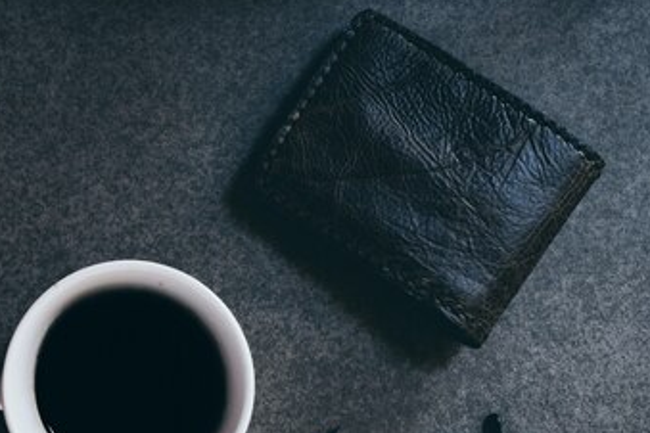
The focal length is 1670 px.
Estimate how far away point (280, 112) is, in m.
0.692
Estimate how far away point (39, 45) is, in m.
0.693
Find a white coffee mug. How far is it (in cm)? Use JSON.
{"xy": [25, 407], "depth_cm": 62.8}
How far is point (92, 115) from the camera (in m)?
0.692
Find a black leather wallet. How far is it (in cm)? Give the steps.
Location: (426, 171)
Endpoints: (303, 94), (541, 251)
Apparent size = sqrt((541 - 303)^2 + (251 - 94)^2) = 285 px
True size: about 11.5 cm
Distance = focal length * true size / apparent size = 1670 * 11.5 / 285 = 67.4 cm
